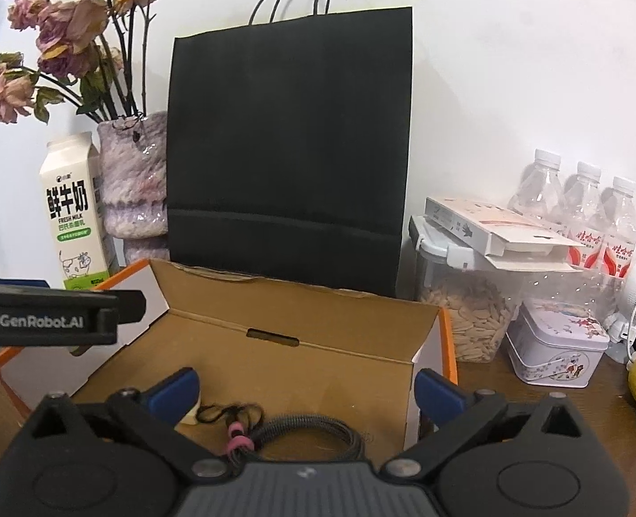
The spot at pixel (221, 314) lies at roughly 0.35 m from the camera.
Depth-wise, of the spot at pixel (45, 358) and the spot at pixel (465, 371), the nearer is the spot at pixel (45, 358).
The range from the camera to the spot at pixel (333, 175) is 0.28 m.
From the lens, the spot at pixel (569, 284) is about 0.31 m away.
